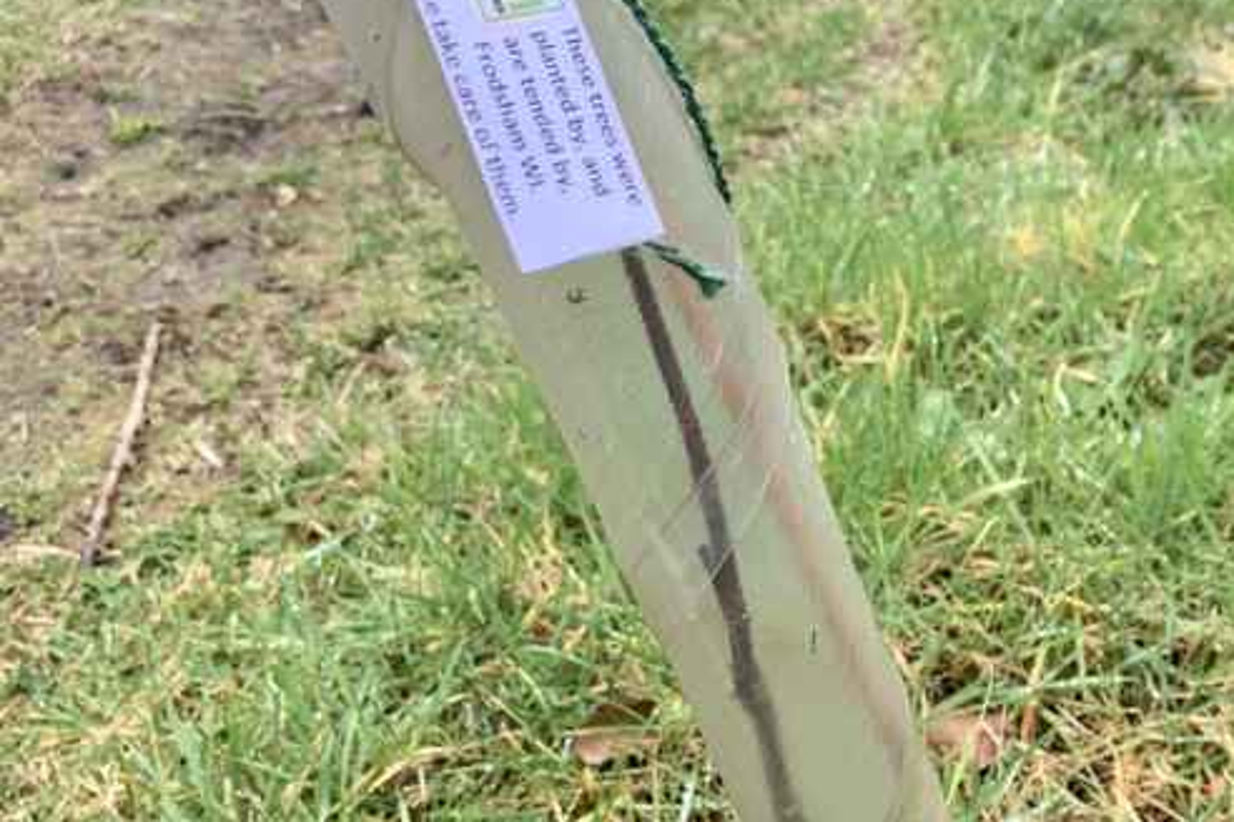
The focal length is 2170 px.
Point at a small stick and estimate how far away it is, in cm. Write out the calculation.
Position in the image: (121, 449)
Opposite edges: (86, 565), (159, 324)
Apparent size = sqrt((159 - 86)^2 + (565 - 324)^2) = 252 px
Real size ≈ 13.4 cm
Depth = focal length * real size / apparent size = 2170 * 13.4 / 252 = 115.4 cm
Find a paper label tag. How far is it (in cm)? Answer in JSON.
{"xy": [520, 73], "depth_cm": 45.1}
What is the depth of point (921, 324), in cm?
117.6
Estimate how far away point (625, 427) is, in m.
0.489
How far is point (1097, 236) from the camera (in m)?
1.236
